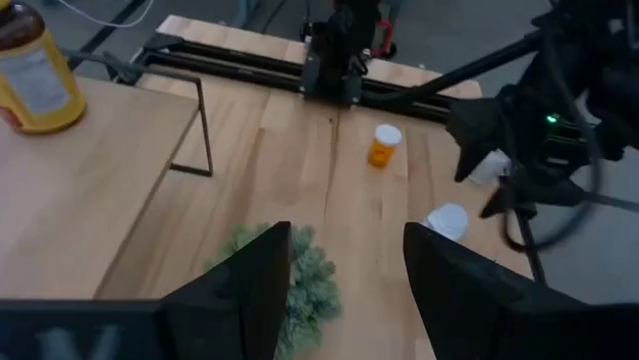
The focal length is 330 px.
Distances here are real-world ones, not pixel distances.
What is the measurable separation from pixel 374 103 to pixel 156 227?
46.4 centimetres

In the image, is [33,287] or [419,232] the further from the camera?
[33,287]

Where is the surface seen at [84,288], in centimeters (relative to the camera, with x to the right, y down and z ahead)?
(-18.7, 8.6, 26.0)

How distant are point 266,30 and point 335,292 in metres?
2.345

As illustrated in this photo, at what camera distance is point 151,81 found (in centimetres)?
63.1

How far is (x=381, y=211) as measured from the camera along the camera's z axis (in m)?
0.535

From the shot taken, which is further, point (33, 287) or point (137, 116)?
point (137, 116)

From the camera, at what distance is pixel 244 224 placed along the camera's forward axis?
0.481m

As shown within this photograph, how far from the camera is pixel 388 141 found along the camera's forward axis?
0.545 m

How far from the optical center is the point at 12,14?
27.3 cm

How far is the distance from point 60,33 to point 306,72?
2.132m

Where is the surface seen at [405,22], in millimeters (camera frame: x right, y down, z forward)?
(732, -1342, 2813)

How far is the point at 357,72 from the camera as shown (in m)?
0.663

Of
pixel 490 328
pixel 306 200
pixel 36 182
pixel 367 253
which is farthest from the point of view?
pixel 306 200

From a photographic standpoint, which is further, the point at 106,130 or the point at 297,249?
the point at 106,130

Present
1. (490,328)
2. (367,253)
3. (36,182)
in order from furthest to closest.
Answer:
(367,253)
(36,182)
(490,328)

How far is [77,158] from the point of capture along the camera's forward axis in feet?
1.083

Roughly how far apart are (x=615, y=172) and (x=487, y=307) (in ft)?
9.098

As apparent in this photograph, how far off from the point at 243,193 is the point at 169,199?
0.348 ft

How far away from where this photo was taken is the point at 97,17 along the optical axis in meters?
2.154

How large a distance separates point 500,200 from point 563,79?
13.6 cm

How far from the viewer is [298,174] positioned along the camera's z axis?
55.2cm

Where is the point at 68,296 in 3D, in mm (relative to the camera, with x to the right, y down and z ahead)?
(-195, 90, 255)
